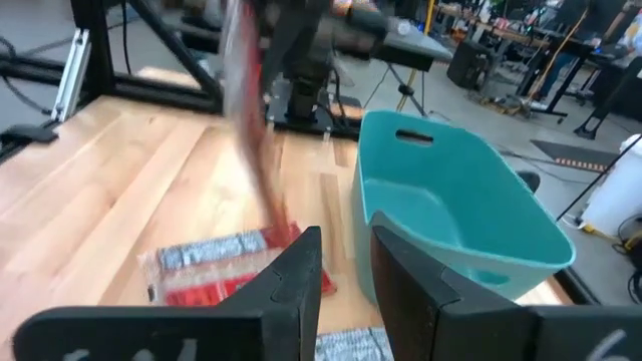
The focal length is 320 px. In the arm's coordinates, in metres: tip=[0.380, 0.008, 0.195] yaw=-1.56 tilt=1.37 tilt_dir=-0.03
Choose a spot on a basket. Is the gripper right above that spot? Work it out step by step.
Basket: pixel (452, 217)
Where the gripper would land: below the picture
Offset right in the picture ~ 0.233 m
Offset up in the picture ~ 0.298 m
Picture right, in the arm's axes = (cos(yaw), sin(yaw)) = (cos(-1.56), sin(-1.56)) = (0.011, -1.000)
Picture up, in the arm's axes = (-sin(yaw), cos(yaw)) = (1.000, 0.011)
Move = offset right * picture right + offset up * picture up = 0.233 * (0.011, -1.000) + 0.298 * (1.000, 0.011) = (0.301, -0.230) m
New position = tip + move = (0.380, 0.008) + (0.301, -0.230) = (0.681, -0.222) m
Length of the move = sqrt(0.301**2 + (-0.230)**2) = 0.379 m
Lined up (within 0.02 m)? 0.379 >= 0.02, so no
